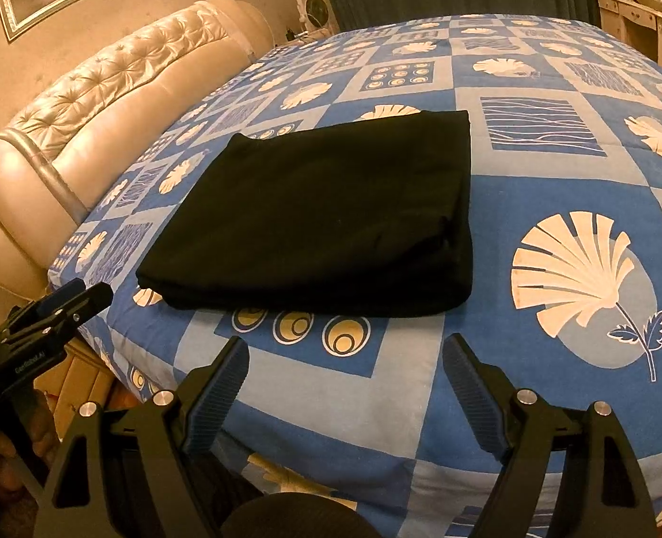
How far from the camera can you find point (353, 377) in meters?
0.180

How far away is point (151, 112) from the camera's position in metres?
0.933

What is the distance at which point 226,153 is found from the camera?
36.4cm

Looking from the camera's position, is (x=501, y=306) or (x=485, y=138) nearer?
(x=501, y=306)

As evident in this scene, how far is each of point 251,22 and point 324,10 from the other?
3.977ft

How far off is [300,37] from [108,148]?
1525mm

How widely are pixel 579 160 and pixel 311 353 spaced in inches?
12.74

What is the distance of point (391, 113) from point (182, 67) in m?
1.257

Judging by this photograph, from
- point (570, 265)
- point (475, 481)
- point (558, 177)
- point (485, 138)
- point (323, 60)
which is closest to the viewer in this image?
point (475, 481)

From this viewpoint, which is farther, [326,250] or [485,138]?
[485,138]

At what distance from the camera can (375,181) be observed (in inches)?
8.22

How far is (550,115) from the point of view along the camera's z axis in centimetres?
26.6

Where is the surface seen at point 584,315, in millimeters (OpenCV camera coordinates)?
(168, 33, 139)

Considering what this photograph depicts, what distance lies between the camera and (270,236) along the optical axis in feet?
0.731

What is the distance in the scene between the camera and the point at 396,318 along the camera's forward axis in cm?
19.7

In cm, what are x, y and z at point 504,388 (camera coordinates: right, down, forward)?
(5.3, 3.7, 7.3)

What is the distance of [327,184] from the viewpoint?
0.750 feet

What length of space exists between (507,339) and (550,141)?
247mm

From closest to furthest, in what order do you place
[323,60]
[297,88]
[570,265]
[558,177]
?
1. [570,265]
2. [558,177]
3. [297,88]
4. [323,60]

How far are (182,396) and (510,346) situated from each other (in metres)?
0.176

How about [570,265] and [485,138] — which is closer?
[570,265]

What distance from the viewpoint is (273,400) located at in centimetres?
18.9

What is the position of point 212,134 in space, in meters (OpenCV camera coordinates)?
(-0.320, -0.353, 0.675)
